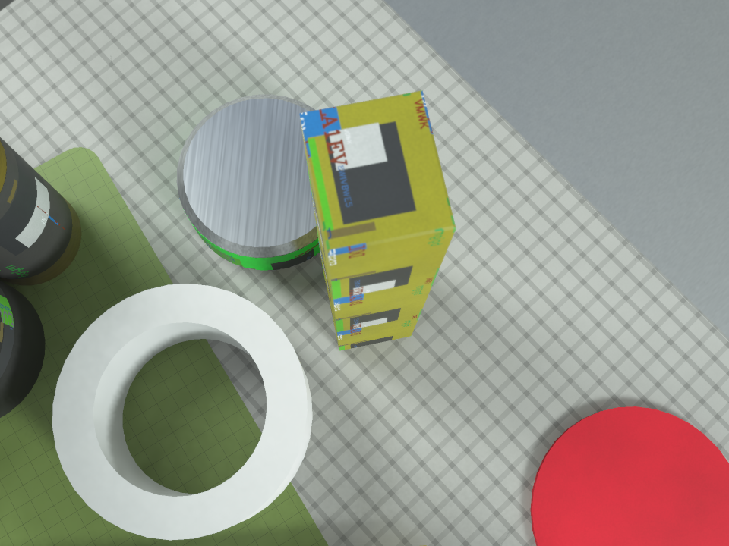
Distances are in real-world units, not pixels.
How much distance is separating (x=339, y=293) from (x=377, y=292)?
18 mm

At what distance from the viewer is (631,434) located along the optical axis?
0.413 m

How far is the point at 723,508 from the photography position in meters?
0.406

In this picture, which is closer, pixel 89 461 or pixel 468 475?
pixel 89 461

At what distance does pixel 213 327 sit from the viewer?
1.241 ft

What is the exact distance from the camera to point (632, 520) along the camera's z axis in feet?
1.325

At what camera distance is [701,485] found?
1.338 ft

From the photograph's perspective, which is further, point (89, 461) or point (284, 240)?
point (284, 240)

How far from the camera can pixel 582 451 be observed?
16.18 inches

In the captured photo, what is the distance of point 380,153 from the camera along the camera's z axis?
0.244 m

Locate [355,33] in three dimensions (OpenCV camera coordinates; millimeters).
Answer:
(-5, -133, 466)

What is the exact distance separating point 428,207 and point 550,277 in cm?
21.2

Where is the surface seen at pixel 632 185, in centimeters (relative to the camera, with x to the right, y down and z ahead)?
(44.5, -14.5, 139.4)

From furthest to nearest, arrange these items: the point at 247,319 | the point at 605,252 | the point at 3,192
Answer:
the point at 605,252 > the point at 247,319 > the point at 3,192

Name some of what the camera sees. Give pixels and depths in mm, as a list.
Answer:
- can (250, 183): 408 mm
- box (377, 213): 239 mm

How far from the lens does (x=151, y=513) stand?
14.14 inches

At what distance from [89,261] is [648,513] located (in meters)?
0.305

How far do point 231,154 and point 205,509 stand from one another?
0.167m
